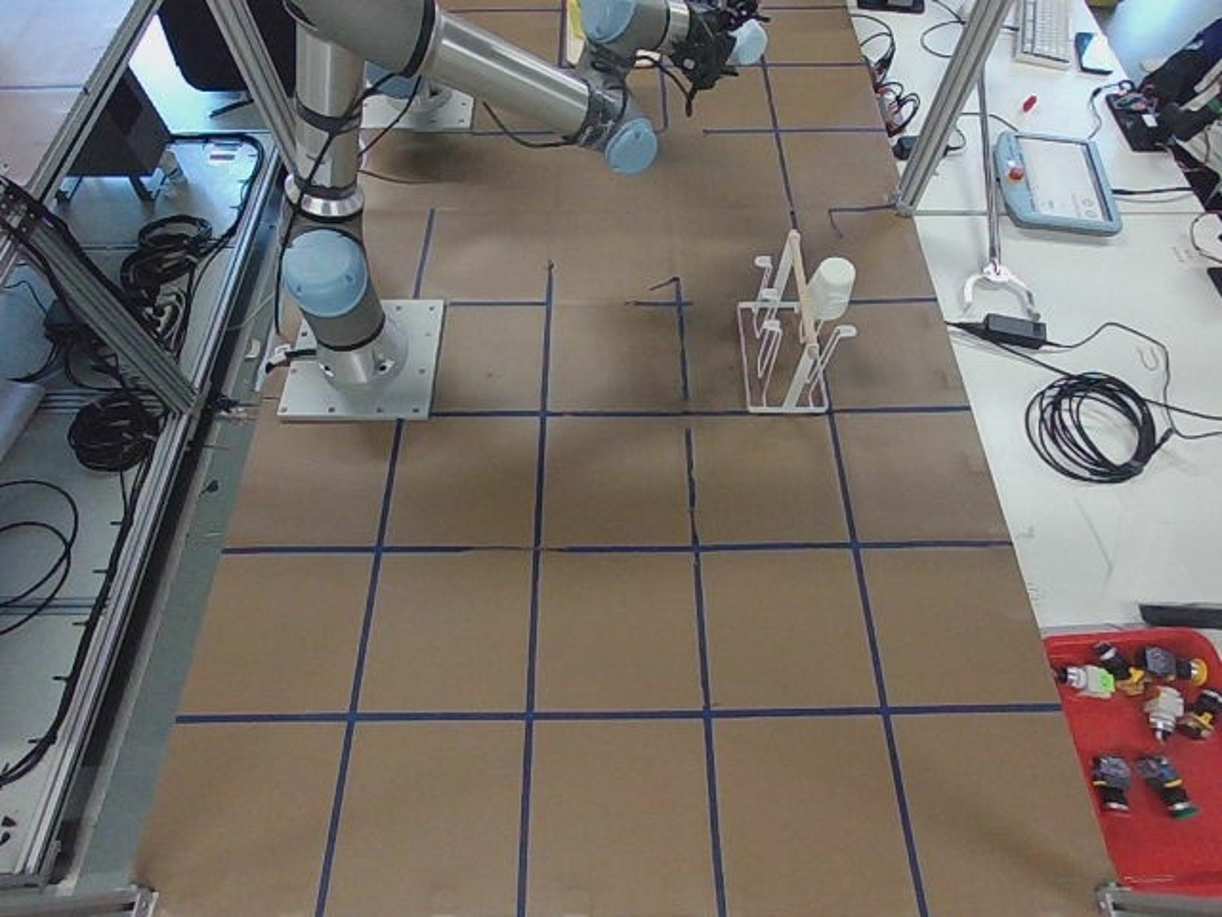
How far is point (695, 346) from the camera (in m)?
1.253
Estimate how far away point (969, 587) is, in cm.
102.5
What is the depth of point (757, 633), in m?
0.998
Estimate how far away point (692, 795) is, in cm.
89.4
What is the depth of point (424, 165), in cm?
148.5
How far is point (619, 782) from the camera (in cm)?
90.8
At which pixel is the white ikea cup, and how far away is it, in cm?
(831, 287), 112.0 cm
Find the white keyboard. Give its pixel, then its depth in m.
(1049, 41), 1.766 m
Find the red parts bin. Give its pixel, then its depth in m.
(1148, 847), 0.921 m
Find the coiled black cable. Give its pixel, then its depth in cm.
(1093, 426), 124.2 cm
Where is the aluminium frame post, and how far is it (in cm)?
(978, 41), 110.2 cm
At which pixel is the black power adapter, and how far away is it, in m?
(1007, 329), 1.334 m
